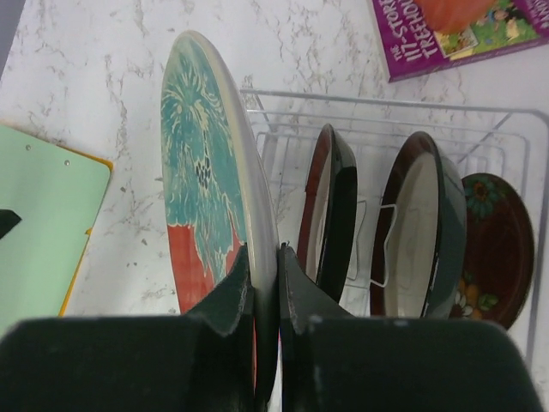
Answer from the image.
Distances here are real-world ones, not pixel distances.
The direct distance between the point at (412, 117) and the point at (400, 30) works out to 10.6 cm.
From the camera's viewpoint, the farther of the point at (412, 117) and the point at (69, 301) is the point at (69, 301).
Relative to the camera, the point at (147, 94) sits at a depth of 49.9 cm.
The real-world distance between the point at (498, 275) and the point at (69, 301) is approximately 54.2 cm.
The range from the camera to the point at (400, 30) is 40.7 cm.
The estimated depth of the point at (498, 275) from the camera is 28.4 cm.
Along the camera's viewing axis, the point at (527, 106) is 39.2 cm out.
